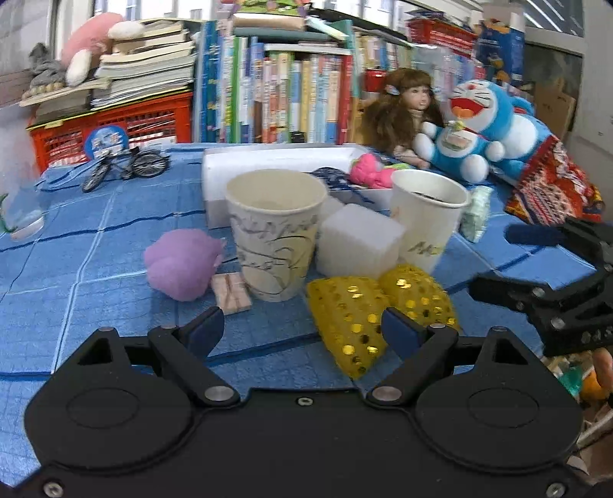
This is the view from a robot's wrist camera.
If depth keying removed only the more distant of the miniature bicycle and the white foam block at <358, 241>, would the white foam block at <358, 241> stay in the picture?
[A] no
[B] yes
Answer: [B]
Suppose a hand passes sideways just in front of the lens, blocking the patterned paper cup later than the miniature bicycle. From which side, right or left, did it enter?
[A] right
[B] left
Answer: [B]
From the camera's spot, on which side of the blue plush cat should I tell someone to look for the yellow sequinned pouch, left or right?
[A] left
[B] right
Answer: [A]
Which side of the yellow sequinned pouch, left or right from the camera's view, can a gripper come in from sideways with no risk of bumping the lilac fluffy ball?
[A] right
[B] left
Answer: [A]
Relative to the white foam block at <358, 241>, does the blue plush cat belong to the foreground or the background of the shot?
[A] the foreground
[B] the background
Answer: [B]
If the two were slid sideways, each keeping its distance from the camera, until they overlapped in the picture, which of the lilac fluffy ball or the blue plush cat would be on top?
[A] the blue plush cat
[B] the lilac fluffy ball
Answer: [B]
